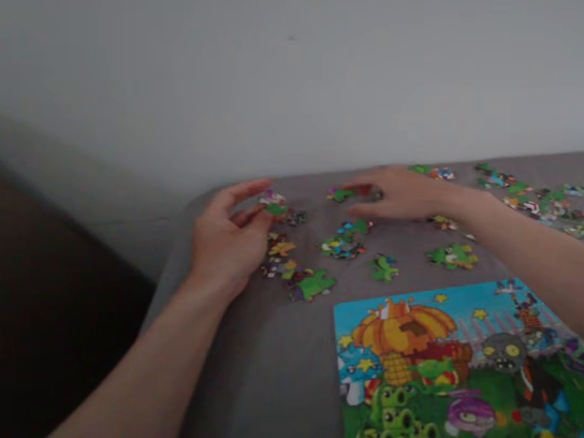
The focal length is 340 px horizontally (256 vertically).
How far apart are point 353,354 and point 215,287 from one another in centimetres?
13.0

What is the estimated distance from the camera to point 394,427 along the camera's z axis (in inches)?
9.61

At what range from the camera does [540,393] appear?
0.231 m

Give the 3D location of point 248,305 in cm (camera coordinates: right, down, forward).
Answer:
(-3.4, 10.3, 34.9)

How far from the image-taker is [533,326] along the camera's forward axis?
0.869ft

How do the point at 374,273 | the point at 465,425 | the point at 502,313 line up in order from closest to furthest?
1. the point at 465,425
2. the point at 502,313
3. the point at 374,273

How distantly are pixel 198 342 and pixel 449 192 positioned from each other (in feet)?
0.801

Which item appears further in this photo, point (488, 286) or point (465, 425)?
point (488, 286)

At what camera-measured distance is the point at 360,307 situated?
321 mm

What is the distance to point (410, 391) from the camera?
0.257m

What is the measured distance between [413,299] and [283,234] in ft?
0.547

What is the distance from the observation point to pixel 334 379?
0.278 metres

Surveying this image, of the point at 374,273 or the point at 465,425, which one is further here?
the point at 374,273

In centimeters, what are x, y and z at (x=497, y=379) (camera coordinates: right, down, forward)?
(15.4, 16.5, 24.6)

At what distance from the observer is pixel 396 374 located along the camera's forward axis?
26.8cm

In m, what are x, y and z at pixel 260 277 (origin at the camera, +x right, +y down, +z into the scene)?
(-0.027, 0.074, 0.369)

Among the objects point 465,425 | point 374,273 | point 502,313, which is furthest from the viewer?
point 374,273

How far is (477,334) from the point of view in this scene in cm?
27.4

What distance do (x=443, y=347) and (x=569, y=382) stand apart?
0.322 feet

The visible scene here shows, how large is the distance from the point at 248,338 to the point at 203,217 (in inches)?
5.55

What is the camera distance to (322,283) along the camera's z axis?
1.146 ft

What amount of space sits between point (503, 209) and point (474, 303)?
0.129m
